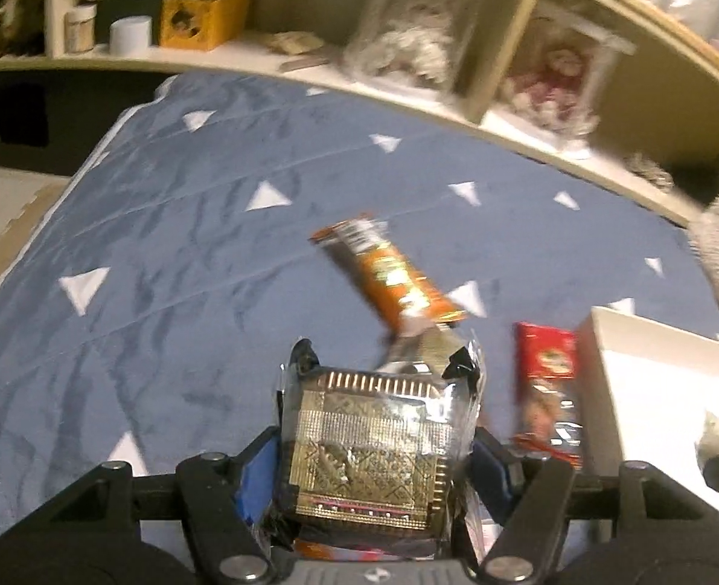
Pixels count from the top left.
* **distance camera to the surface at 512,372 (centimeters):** 36.5
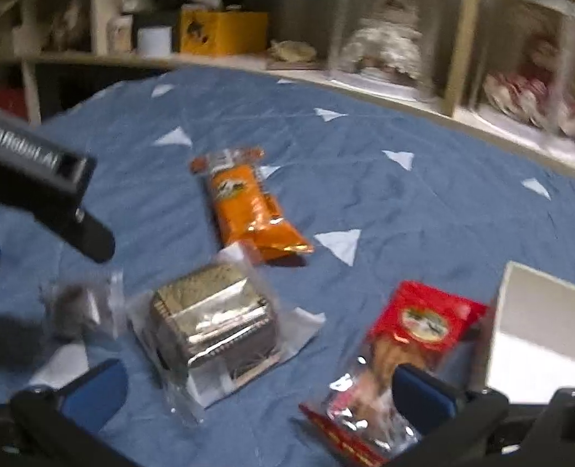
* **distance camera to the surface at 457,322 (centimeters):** 22.7
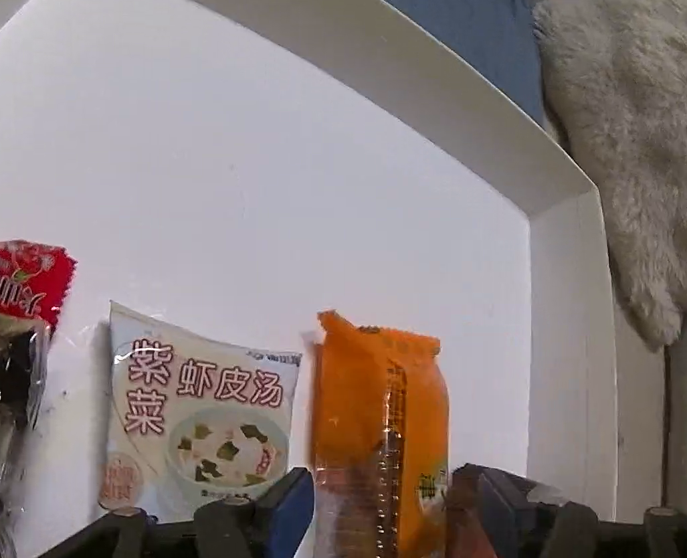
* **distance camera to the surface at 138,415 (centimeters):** 12.9
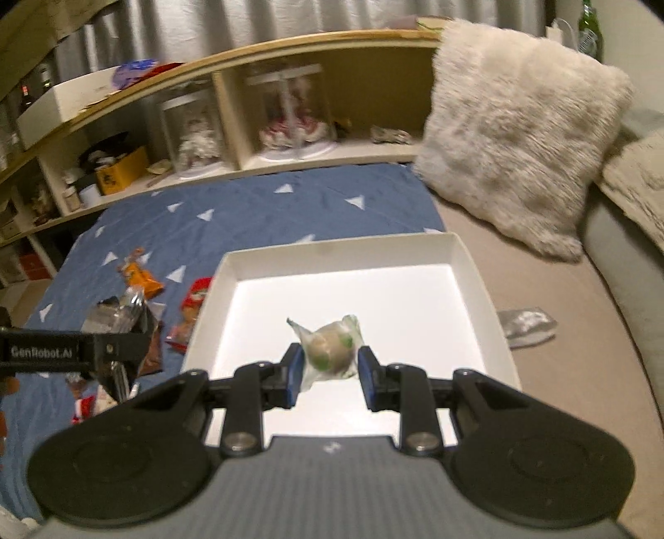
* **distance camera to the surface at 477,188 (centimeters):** 46.2
